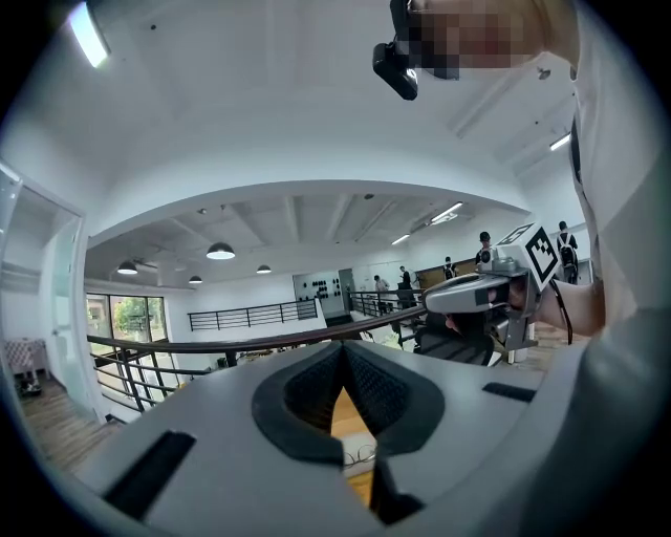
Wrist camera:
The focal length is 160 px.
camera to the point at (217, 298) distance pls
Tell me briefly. It's about 739 cm away.
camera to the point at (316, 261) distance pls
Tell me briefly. It's about 830 cm away.
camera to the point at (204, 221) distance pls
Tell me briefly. It's about 429 cm away.
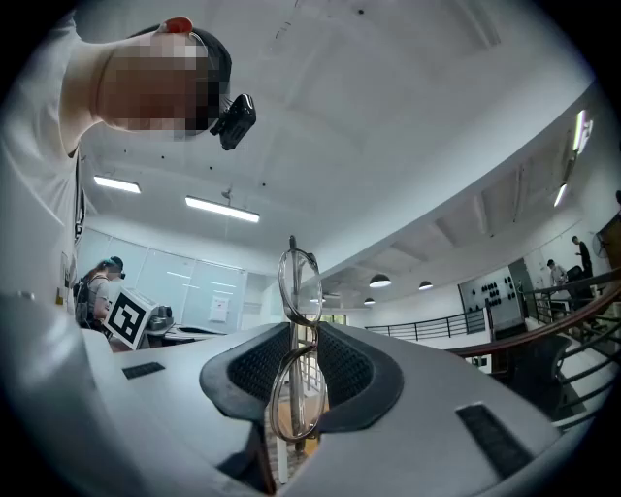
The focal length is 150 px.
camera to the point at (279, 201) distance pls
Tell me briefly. It's about 370 cm away.
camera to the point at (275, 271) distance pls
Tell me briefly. It's about 404 cm away.
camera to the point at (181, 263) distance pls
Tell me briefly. It's about 296 cm away.
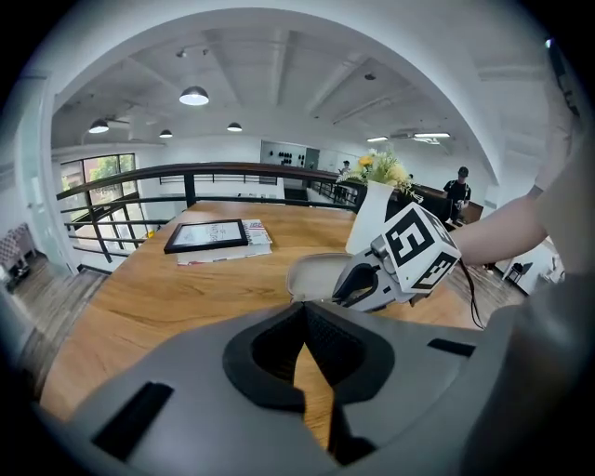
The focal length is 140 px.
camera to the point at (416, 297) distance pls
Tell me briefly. It's about 14 cm away.
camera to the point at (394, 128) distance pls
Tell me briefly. It's about 491 cm away.
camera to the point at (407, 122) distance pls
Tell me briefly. It's about 396 cm away.
